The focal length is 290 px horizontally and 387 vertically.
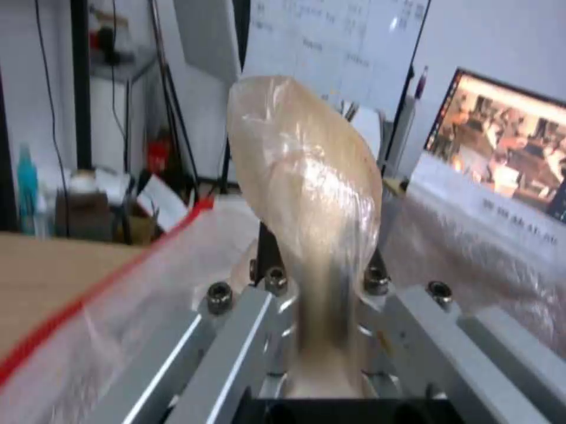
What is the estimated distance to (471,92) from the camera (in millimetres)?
1147

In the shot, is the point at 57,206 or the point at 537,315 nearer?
the point at 537,315

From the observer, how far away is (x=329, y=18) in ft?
8.54

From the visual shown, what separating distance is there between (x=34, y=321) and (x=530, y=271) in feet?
2.09

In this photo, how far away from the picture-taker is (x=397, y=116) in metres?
3.20

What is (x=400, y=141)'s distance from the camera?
320.1 centimetres

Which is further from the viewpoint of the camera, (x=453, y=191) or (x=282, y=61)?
(x=282, y=61)

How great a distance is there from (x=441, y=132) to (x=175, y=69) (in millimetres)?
2216

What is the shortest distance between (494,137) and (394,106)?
2.19 metres

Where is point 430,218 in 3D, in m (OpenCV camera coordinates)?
(0.156, 0.006, 0.305)

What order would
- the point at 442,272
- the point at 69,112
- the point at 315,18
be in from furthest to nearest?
the point at 315,18 > the point at 69,112 > the point at 442,272

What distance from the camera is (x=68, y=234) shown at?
32.50 inches

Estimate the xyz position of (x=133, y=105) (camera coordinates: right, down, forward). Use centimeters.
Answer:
(-90.3, -47.4, 172.7)

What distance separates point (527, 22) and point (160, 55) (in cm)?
380.6

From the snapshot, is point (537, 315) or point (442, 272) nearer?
point (537, 315)

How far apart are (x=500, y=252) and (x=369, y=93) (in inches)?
116.95

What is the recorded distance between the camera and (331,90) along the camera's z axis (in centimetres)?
284.8

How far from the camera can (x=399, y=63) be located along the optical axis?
9.712ft

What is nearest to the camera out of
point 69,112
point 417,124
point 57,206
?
point 57,206

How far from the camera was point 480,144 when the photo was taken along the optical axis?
1120 mm

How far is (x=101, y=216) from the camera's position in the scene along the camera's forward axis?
34.94 inches

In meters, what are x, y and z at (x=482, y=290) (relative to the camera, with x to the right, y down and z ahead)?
(0.195, 0.059, 0.280)

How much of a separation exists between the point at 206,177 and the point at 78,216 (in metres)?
2.12
